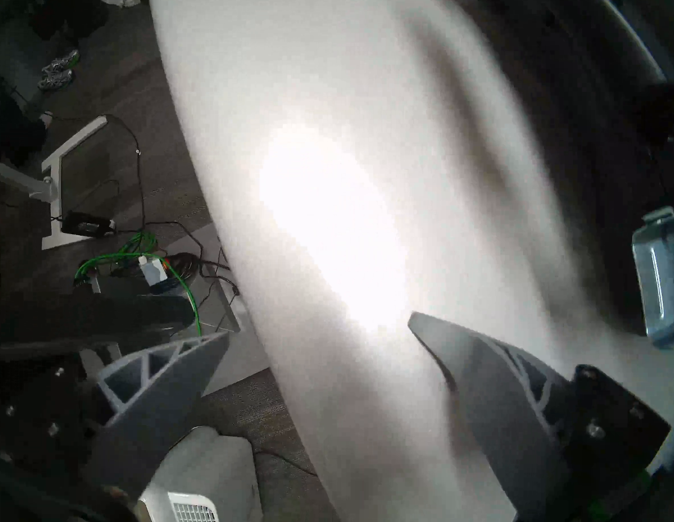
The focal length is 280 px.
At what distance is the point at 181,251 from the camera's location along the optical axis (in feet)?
3.115

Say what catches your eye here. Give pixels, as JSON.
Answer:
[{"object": "latch", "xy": [662, 277]}]

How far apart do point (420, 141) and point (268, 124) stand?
0.069 metres

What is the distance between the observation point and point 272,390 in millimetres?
924

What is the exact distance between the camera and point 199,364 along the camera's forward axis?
0.086m

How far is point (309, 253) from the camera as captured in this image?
0.371 ft

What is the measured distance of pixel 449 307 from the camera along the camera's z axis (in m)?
0.109

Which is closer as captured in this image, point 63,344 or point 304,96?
point 304,96

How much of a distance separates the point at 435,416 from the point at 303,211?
0.321 feet

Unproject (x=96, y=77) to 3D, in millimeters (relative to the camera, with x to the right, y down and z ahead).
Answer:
(-1322, -1025, 1174)

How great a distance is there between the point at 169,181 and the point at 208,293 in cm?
56.3

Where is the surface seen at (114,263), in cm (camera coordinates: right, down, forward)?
(-80.5, 0.8, 89.3)

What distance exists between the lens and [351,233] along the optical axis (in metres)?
0.114

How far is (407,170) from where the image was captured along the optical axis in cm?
11.7

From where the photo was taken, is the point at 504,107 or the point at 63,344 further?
the point at 63,344

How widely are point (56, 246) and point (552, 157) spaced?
5.493 feet

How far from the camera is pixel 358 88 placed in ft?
0.405

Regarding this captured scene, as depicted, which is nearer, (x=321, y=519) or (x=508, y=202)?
(x=508, y=202)
